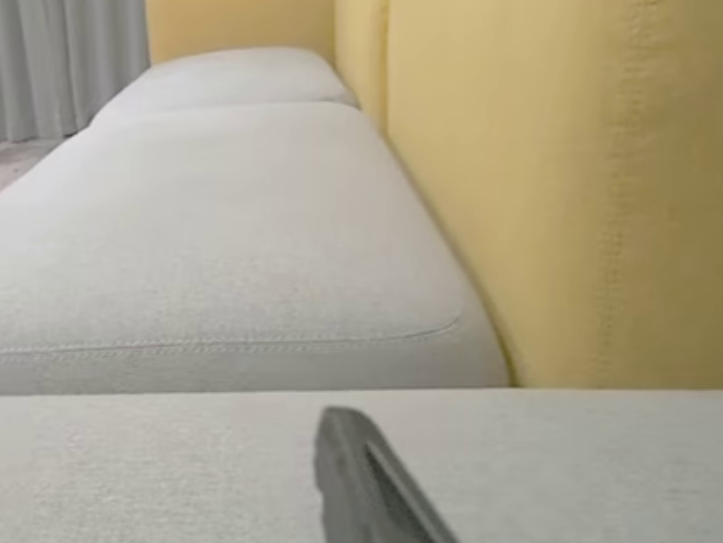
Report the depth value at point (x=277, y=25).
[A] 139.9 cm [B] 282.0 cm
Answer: B
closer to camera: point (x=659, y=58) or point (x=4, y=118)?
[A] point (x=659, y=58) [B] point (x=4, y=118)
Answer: A
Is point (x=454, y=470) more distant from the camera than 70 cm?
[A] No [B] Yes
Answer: A
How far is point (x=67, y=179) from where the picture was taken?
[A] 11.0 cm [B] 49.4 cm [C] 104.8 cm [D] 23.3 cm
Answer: C
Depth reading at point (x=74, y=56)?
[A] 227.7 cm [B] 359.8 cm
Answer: B
